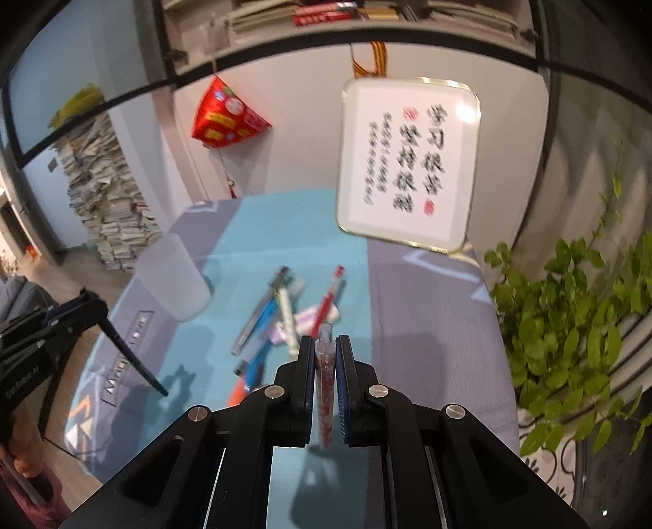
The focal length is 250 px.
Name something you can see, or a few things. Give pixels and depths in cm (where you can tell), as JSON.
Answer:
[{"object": "green plant", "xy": [570, 325]}, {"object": "cup", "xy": [173, 281], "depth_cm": 25.8}]

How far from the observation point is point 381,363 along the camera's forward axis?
0.235 metres

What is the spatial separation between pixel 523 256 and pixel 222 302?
1.001 m

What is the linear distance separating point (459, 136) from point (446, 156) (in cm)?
3.5

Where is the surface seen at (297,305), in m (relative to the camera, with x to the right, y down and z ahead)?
(-0.032, 0.033, 0.299)

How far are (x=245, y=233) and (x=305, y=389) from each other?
37.8 centimetres

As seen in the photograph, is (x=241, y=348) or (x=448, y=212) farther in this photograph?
(x=448, y=212)

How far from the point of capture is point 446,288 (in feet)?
0.930

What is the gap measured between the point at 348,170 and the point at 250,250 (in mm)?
194

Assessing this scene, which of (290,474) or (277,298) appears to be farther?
(277,298)

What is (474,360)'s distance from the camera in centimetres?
21.6

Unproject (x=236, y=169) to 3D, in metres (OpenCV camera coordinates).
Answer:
(-0.267, -0.331, 0.680)

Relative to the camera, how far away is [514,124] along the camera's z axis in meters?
0.424

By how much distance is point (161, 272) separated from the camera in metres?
0.240

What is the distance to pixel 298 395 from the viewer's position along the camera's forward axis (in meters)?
0.077

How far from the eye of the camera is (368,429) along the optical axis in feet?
0.217

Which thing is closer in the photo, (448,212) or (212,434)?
(212,434)

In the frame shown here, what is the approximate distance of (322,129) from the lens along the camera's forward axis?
56.3cm
